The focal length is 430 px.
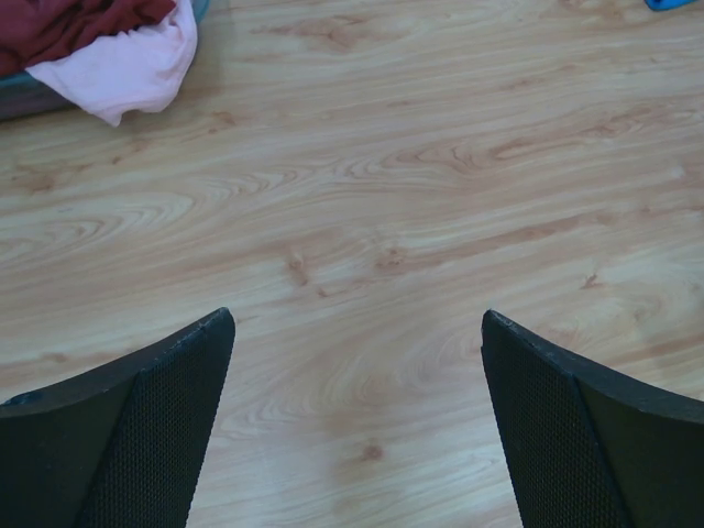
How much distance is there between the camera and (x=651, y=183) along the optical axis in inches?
18.02

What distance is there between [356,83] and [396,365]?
0.999ft

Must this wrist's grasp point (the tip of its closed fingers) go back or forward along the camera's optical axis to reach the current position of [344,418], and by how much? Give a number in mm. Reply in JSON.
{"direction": "forward", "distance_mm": 207}

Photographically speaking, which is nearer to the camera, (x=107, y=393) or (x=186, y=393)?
(x=107, y=393)

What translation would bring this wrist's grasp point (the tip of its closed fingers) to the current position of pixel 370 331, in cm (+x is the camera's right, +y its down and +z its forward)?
(1.1, 3.7, 23.2)

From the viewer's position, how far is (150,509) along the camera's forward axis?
0.300 feet

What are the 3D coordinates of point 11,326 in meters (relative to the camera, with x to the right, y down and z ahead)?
(-0.293, 0.050, 0.357)

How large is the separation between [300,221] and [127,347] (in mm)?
186

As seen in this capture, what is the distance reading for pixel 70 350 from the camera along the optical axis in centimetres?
35.5

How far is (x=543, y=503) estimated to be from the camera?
0.328ft

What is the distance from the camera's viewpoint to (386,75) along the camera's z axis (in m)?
0.47

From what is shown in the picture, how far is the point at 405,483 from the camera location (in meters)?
0.34

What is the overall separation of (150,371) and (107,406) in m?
0.02

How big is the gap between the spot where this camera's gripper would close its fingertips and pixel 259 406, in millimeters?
240

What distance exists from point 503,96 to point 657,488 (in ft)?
1.60

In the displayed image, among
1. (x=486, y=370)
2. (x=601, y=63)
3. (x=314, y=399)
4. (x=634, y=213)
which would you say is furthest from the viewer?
(x=601, y=63)

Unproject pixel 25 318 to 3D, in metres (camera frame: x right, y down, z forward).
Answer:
(-0.283, 0.044, 0.360)

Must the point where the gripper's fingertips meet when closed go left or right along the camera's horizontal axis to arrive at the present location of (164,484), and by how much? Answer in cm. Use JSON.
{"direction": "left", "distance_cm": 4.4}

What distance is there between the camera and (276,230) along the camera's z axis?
0.41 meters

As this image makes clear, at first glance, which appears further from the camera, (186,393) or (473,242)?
(473,242)

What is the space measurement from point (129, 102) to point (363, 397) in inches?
12.54

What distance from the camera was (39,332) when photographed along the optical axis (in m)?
0.36

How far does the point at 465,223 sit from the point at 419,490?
0.24 m

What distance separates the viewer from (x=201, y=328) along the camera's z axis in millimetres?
125

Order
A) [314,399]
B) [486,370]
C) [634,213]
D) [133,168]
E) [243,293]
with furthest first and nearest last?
[634,213] → [133,168] → [243,293] → [314,399] → [486,370]

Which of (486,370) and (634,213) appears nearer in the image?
(486,370)

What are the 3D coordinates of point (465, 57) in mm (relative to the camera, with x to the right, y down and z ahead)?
(123, -242, 493)
